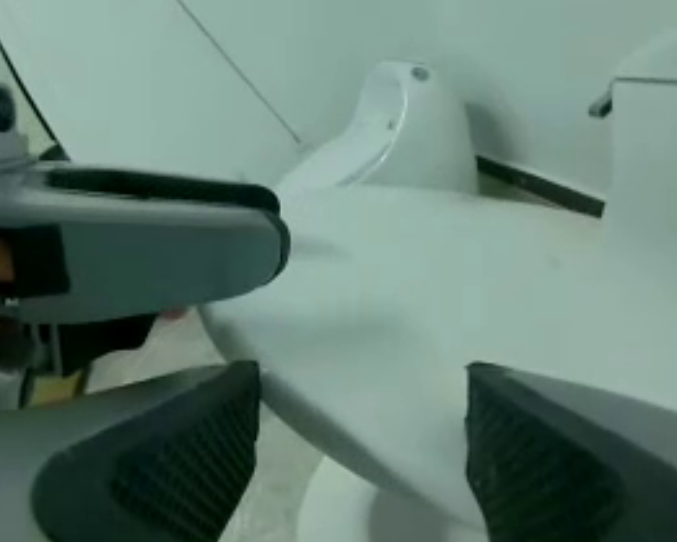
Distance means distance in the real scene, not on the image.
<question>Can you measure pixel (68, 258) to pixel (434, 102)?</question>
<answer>107.2 cm.</answer>
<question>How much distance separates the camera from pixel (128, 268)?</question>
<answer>10.3 cm.</answer>
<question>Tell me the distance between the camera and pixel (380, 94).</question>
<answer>116.1 cm.</answer>
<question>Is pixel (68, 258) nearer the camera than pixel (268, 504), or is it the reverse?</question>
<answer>Pixel (68, 258).</answer>
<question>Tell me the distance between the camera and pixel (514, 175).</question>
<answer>128.8 cm.</answer>
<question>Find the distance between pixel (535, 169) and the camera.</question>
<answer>118.0 cm.</answer>
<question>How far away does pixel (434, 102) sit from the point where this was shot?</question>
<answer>99.8 cm.</answer>
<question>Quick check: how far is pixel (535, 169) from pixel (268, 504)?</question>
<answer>123.2 cm.</answer>
